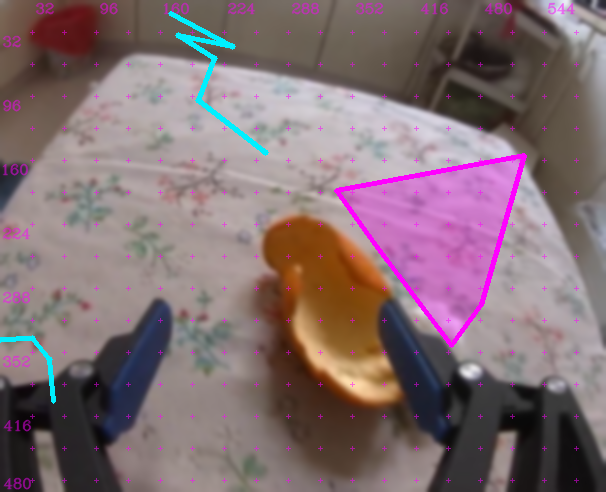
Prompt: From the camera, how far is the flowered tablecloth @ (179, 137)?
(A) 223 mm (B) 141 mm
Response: (A) 223 mm

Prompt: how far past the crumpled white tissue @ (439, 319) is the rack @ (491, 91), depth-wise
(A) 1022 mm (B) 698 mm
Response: (B) 698 mm

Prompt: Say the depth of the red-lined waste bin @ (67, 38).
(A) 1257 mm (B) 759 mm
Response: (B) 759 mm

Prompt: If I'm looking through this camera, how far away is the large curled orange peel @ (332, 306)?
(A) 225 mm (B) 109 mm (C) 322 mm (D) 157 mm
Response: (D) 157 mm

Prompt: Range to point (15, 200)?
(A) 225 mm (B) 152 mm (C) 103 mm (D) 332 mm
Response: (B) 152 mm

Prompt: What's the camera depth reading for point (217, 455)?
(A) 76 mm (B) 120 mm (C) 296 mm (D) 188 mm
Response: (B) 120 mm

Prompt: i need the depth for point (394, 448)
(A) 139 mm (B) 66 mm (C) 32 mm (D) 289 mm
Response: (A) 139 mm

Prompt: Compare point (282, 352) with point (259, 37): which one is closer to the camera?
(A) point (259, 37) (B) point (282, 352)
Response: (B) point (282, 352)

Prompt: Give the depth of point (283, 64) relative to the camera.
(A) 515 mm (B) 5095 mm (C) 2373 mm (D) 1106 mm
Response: (D) 1106 mm

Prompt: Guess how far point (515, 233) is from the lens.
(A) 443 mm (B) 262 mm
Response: (B) 262 mm

